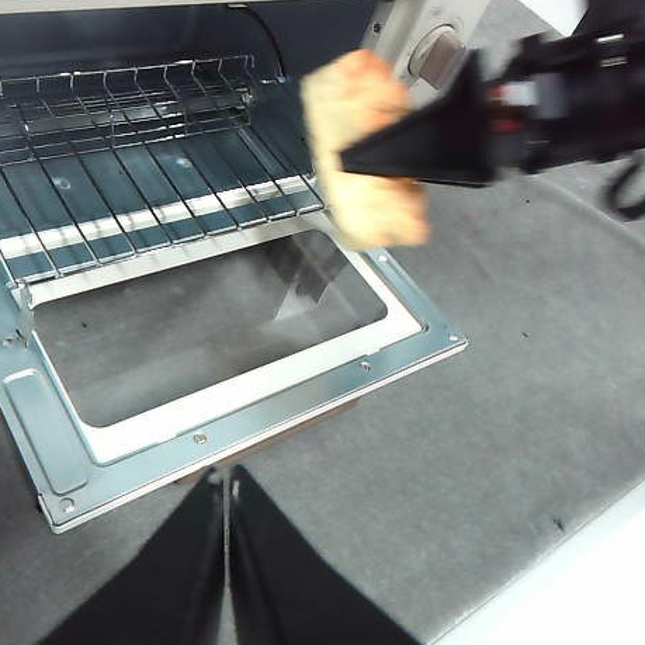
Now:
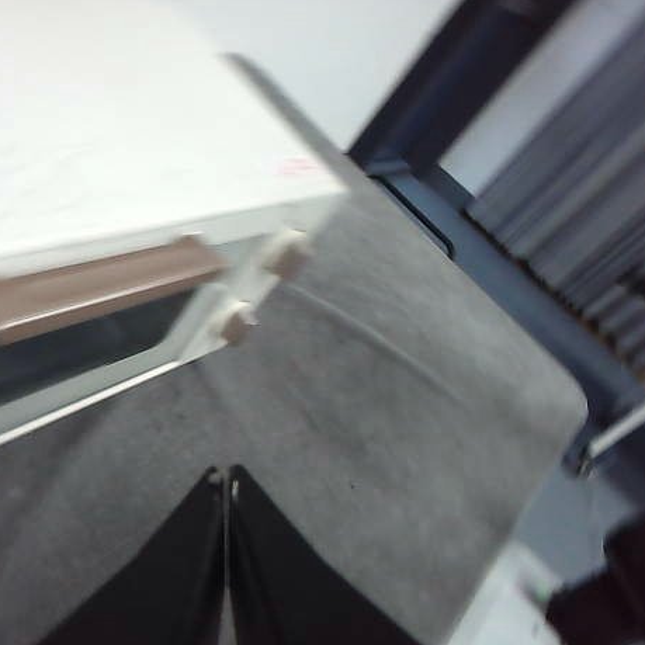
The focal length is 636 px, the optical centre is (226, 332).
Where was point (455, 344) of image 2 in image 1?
out of view
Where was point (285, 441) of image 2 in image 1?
[449, 285]
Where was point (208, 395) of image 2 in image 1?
hidden
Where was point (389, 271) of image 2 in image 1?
hidden
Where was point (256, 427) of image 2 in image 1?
[416, 270]
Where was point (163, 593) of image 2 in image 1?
on the gripper
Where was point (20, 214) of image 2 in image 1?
out of view
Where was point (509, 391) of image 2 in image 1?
out of view
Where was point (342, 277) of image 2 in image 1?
hidden
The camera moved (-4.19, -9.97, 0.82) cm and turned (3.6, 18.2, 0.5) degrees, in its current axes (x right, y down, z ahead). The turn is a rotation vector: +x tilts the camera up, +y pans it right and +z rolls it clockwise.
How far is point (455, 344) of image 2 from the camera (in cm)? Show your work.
Same point in image 1: out of view, so can't triangulate
Estimated depth ≈ 81.8 cm
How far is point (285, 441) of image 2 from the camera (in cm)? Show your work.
Same point in image 1: (449, 285)
Lens distortion: small
With the camera's turn undone = (449, 285) rotated by (-3.6, -18.2, -0.5) degrees = (238, 326)
Parallax in y = 326 - 441 = -115 px
Pixels from centre = 326 - 332 = -6 px
Depth = (focal length * move down - pixels from centre * move ahead) / parallax = (636 * (-9.97) - (-6) * 0.82) / (-115) = (-6340.92 - (-4.92)) / (-115) = -6336 / (-115) = 55.1 cm
